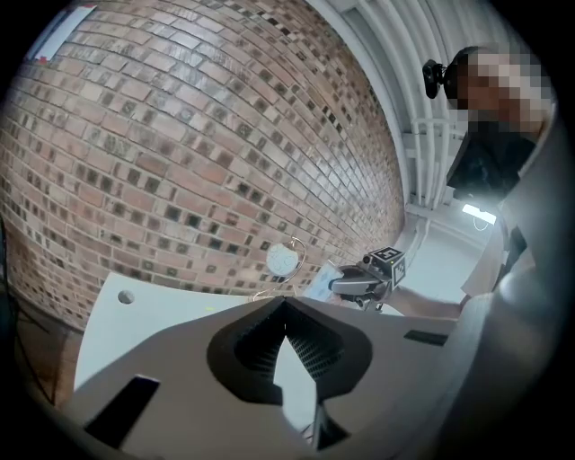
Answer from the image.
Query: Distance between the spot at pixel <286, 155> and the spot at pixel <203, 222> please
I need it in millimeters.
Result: 423 millimeters
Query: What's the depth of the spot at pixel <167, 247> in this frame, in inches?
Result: 16.3 inches
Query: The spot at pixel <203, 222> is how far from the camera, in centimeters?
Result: 46.0 centimeters
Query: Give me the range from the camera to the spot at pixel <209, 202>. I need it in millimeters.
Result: 448 millimeters
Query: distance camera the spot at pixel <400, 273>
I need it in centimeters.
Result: 23.7 centimeters
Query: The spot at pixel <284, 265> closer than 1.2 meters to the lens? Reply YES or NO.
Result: YES
